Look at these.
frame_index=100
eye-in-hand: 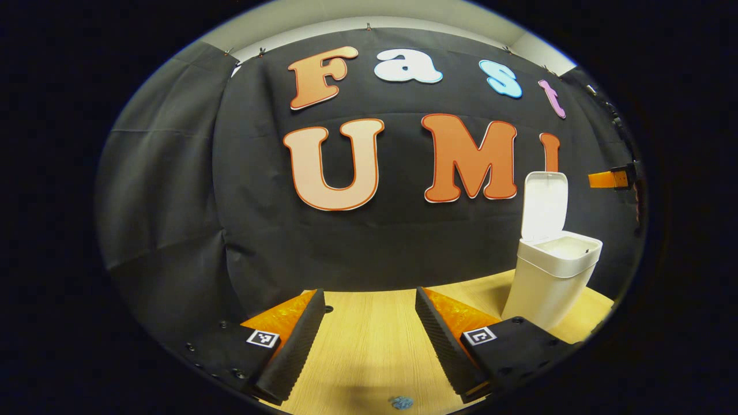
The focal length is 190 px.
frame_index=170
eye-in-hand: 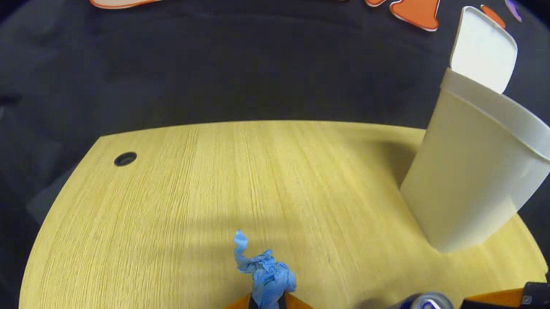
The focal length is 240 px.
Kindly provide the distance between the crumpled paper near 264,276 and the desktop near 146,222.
~9.7in.
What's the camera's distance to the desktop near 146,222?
~11.4in.
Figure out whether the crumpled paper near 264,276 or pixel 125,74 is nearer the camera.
The crumpled paper near 264,276.
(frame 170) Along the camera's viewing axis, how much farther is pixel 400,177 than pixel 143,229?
~5.7in.
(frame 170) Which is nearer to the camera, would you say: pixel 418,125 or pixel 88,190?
Pixel 88,190.
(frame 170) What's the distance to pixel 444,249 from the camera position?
~10.3in.
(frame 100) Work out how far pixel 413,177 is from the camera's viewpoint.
~20.9in.
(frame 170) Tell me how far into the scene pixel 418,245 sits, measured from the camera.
~11.4in.
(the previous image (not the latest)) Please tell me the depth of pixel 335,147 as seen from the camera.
~21.6in.
